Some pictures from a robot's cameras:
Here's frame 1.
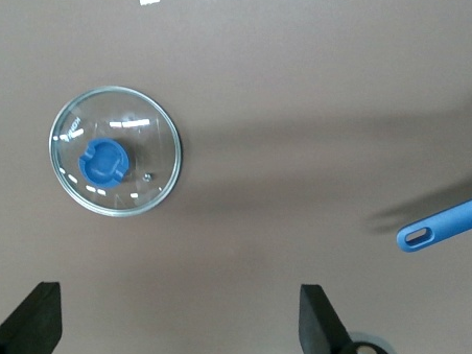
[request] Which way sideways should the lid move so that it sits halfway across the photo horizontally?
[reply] Right
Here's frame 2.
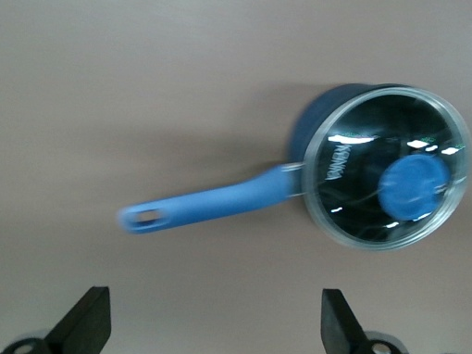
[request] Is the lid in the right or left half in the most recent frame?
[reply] Right
